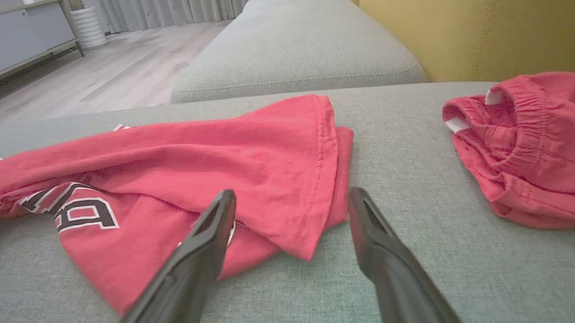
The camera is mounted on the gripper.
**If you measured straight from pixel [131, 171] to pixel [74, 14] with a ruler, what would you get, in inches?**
It's about 131.6 inches.

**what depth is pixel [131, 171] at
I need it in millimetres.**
I'd say 218 millimetres.

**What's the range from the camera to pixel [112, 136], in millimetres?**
About 245 millimetres from the camera.

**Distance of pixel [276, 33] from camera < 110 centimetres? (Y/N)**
Y.

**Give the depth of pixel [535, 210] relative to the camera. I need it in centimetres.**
It's 16.5 centimetres away.

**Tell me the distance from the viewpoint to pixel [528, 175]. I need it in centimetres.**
Looks like 18.1 centimetres.

